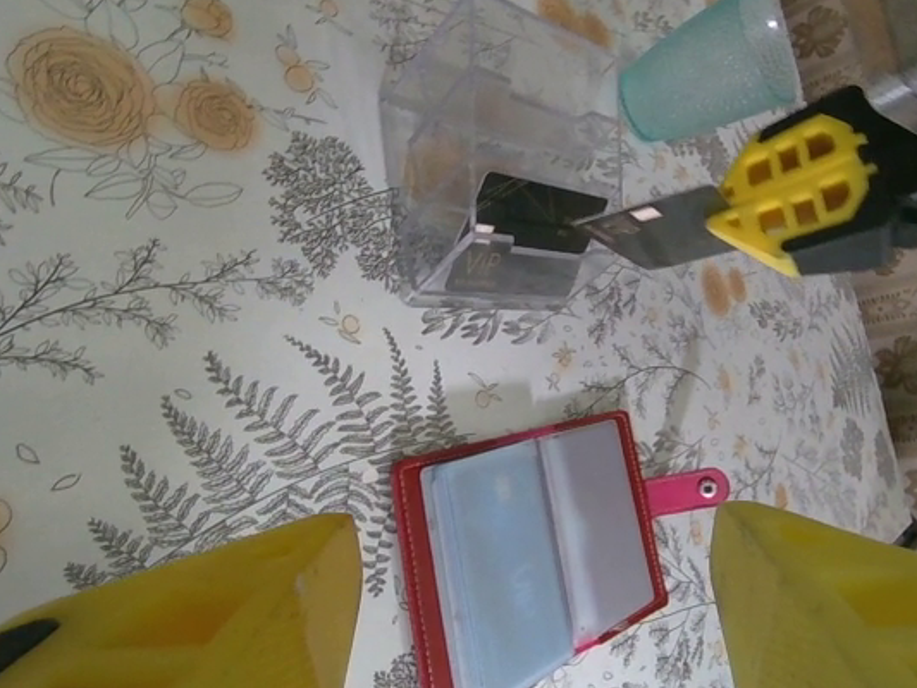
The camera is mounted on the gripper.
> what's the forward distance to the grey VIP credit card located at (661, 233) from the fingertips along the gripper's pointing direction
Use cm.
19.1 cm.
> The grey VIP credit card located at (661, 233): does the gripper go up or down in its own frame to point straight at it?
Down.
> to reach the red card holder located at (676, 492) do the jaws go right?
Yes.
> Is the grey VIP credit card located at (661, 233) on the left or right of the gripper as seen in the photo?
Right.
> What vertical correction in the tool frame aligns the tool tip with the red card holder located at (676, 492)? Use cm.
Down by 19.1 cm.
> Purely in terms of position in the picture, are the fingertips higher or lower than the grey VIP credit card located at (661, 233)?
Lower.
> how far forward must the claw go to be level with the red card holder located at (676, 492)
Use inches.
8.6 in.
